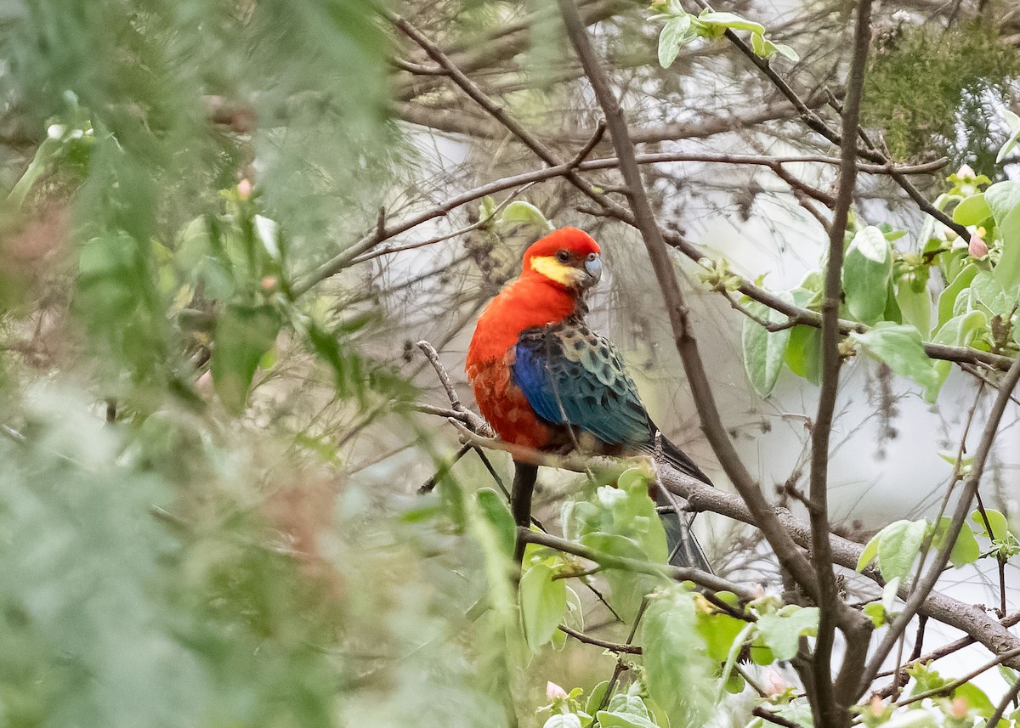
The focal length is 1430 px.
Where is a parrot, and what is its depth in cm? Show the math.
Pixel: (563, 380)
Endpoints: (524, 258), (673, 564)
Apparent size = √((673 − 524)² + (564 − 258)²) = 340 px
True size ≈ 23.5 cm
Depth = focal length × true size ÷ apparent size = 1430 × 23.5 ÷ 340 = 98.8 cm
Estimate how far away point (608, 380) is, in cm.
97.7
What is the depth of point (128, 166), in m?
0.40
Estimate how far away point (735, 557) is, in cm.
101.2
